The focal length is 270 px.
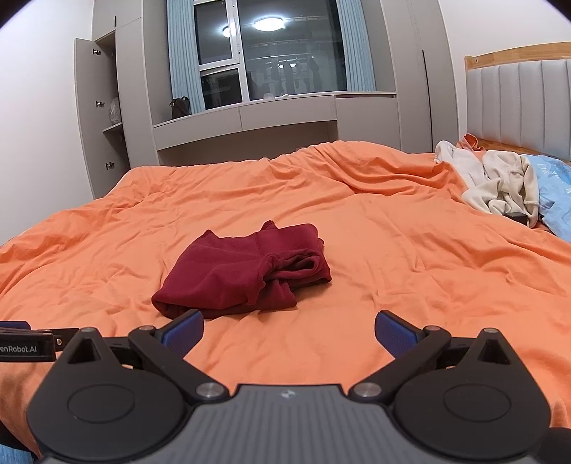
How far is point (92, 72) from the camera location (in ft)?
5.139

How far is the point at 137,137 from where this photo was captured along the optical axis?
1834 mm

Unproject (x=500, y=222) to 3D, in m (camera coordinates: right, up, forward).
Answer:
(0.467, 0.028, 0.449)

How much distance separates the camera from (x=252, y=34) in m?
2.192

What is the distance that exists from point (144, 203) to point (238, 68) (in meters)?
1.847

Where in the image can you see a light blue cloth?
(557, 192)

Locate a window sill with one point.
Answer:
[250,113]

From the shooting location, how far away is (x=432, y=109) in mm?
1711

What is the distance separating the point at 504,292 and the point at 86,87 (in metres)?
2.702

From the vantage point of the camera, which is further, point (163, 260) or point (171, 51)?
point (171, 51)

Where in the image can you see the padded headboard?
[521, 102]

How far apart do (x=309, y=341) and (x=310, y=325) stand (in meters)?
0.030

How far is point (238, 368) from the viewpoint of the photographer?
0.232 metres

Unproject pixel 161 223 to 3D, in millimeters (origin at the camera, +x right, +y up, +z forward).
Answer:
(-434, 33, 870)

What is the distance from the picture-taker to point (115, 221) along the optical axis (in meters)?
0.943

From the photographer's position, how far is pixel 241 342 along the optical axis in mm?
276

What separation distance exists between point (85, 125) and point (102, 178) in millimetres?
500

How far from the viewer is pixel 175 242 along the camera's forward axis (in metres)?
0.674

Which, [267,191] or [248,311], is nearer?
[248,311]

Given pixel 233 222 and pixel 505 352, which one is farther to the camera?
pixel 233 222
